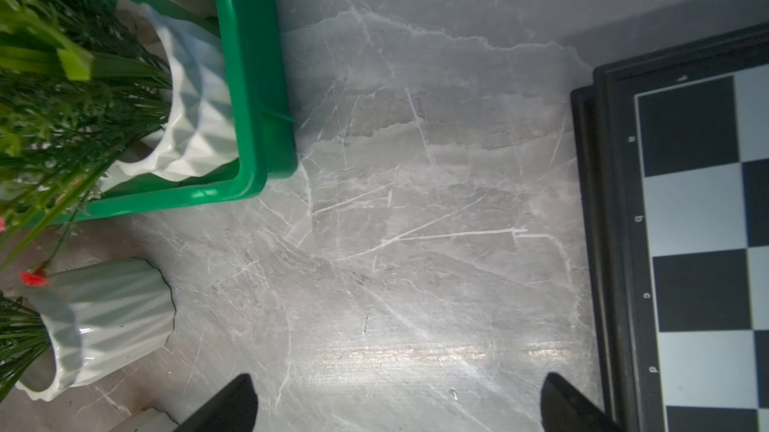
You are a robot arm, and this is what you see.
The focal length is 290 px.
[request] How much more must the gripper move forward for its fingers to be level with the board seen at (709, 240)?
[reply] about 2.1 inches
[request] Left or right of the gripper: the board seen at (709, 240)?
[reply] right
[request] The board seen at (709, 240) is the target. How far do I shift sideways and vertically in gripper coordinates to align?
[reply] right: 5.6 inches and up: 0.9 inches
